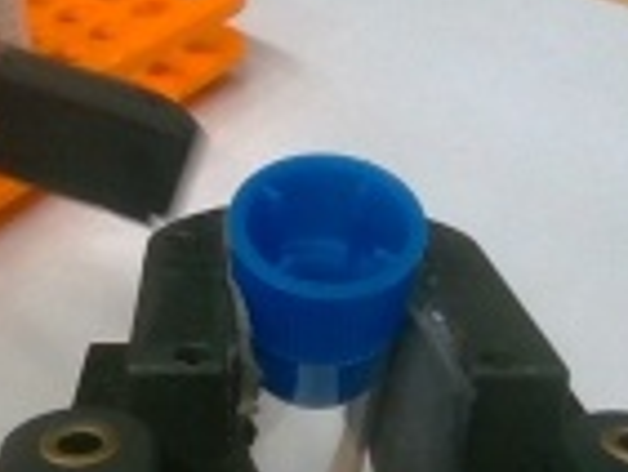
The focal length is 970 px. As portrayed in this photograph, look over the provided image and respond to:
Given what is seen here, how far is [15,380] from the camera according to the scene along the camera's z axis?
0.307 meters

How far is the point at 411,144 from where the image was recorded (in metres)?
0.395

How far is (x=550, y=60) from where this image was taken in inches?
17.18

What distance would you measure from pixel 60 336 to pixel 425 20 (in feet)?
0.788

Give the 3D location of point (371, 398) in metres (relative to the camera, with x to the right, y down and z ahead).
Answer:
(0.005, 0.015, 0.090)

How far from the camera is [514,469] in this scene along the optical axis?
0.252ft

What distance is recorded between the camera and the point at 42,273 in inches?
13.56

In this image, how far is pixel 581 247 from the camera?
34.7 cm

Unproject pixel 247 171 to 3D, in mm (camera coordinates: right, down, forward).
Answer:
(-28, -26, 386)

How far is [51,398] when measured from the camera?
0.988 feet

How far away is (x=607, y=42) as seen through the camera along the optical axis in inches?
17.50

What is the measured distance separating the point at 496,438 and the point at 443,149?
32.2 centimetres

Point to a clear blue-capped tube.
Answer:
(322, 296)
